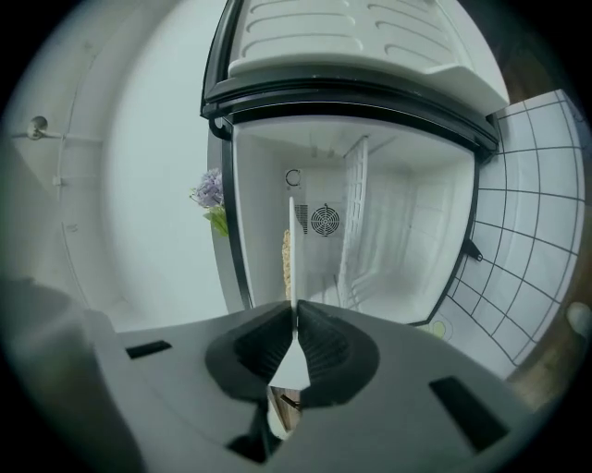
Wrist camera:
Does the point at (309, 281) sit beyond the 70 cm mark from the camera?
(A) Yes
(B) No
B
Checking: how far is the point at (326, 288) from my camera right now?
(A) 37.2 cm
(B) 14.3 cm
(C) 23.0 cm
A
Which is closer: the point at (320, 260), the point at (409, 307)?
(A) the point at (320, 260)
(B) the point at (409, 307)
B
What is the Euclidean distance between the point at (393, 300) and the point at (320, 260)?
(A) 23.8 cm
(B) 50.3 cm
A
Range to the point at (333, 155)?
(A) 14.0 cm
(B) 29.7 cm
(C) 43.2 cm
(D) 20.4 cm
B
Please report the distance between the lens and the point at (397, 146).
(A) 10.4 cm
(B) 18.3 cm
B
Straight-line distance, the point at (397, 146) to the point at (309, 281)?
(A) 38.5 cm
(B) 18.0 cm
A
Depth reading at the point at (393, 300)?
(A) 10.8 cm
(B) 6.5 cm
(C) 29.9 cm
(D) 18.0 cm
C
